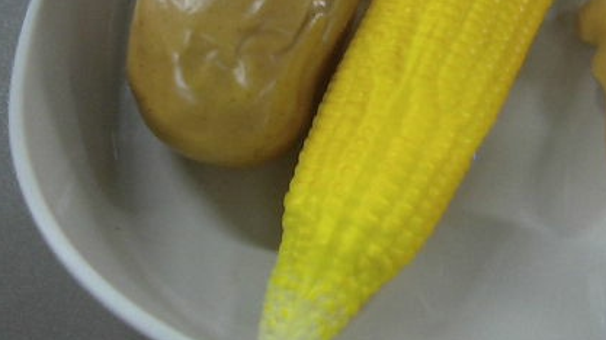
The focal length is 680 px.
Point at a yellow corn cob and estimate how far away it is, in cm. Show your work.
Position in the image: (425, 77)
Edges: (346, 52), (491, 125)
Span in pixels = sqrt((491 - 346)**2 + (125 - 52)**2) = 162 px
Actual span ~ 4.5 cm
Distance from the camera = focal length * actual span / span in pixels = 680 * 4.5 / 162 = 18.9 cm
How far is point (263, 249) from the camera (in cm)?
19.3
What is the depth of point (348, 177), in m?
0.170
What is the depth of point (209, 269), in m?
0.189
